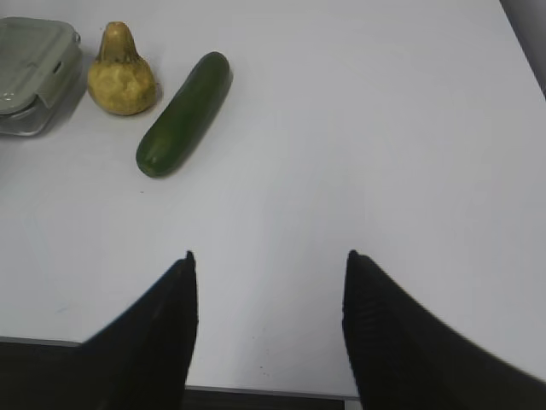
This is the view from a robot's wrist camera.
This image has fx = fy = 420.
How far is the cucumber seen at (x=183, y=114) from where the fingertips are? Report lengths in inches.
Around 12.5 inches, I'd say.
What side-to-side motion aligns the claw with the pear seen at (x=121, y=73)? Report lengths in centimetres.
About 14.1 centimetres to the left, I think.
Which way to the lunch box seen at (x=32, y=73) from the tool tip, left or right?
I'd say left.
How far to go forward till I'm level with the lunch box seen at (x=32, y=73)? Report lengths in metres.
Estimated 0.326 metres.
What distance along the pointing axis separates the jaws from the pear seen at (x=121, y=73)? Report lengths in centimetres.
Still 32.9 centimetres.
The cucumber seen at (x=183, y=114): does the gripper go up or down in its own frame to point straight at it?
Go down.
